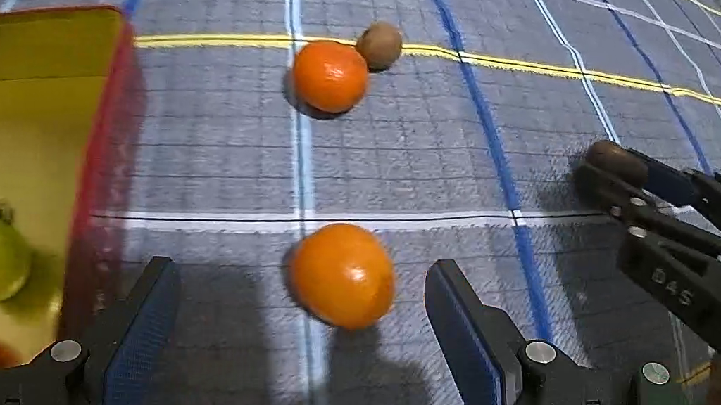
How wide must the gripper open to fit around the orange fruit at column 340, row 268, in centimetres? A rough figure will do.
3 centimetres
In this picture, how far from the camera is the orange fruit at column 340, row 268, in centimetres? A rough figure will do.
14 centimetres
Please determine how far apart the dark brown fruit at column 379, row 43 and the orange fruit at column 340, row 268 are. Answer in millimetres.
128 millimetres
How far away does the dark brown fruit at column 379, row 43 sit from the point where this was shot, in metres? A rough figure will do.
0.22 metres
